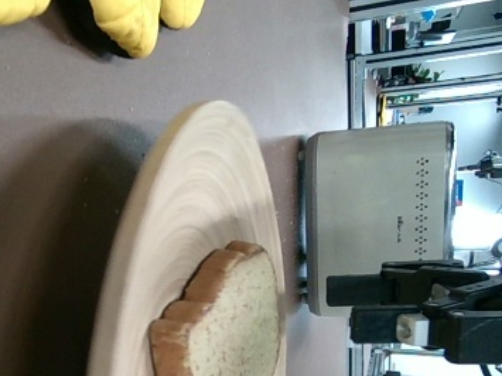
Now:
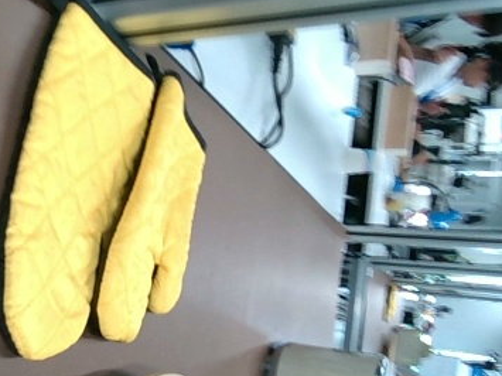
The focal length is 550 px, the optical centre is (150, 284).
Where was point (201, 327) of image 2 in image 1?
[230, 87]
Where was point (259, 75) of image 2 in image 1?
out of view
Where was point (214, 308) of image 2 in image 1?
[240, 62]
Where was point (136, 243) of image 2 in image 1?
out of view
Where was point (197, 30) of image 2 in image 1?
out of view
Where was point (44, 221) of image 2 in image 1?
out of view
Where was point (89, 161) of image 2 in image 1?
out of view
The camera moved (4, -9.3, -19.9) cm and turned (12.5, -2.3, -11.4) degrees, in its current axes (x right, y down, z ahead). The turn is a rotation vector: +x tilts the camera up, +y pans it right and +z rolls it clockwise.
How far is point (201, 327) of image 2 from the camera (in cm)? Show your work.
In image 1: (230, 87)
Lens distortion: small
Corrected for the turn = (230, 87) rotated by (-12.5, 2.3, 11.4) degrees = (273, 233)
Parallax in y = 233 − 327 = -94 px
Pixels from centre = 233 − 284 = -51 px
Depth = (focal length × move down − pixels from centre × move ahead) ÷ parallax = (550 × (-9.3) − (-51) × (-19.9)) ÷ (-94) = (-5115 − 1014.9) ÷ (-94) = -6129.9 ÷ (-94) = 65.2 cm
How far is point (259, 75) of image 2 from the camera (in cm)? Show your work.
In image 1: out of view, so can't triangulate
Estimated depth ≈ 75.1 cm
